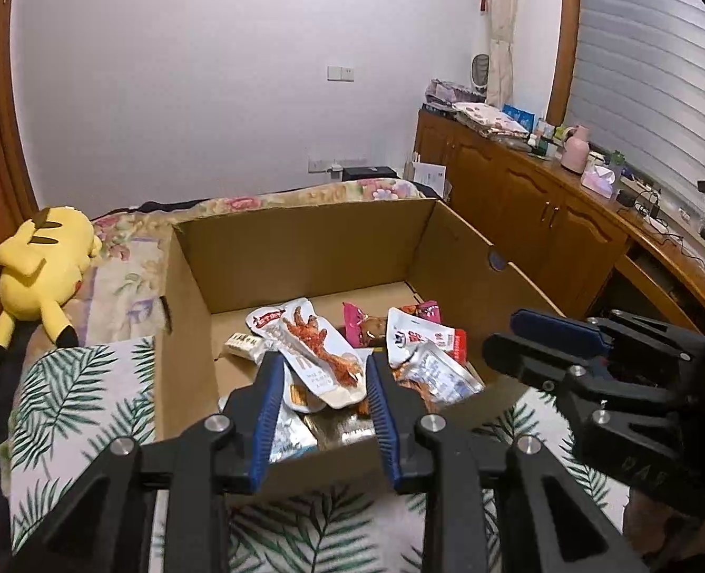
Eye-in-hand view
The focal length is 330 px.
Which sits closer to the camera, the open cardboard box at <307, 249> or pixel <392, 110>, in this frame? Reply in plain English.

The open cardboard box at <307, 249> is nearer the lens.

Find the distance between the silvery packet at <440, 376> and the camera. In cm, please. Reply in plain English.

That's 27.9 centimeters.

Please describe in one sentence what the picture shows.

Black gripper jaws are positioned in front of a cardboard box of packaged snacks on a leaf-patterned cloth, with a yellow plush toy to the left and a wooden cabinet in the background.

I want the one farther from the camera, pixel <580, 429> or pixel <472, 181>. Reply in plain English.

My answer is pixel <472, 181>.

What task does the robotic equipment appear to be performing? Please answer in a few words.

Picking up packaged snacks.

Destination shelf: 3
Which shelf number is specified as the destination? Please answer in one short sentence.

The destination is shelf 3.

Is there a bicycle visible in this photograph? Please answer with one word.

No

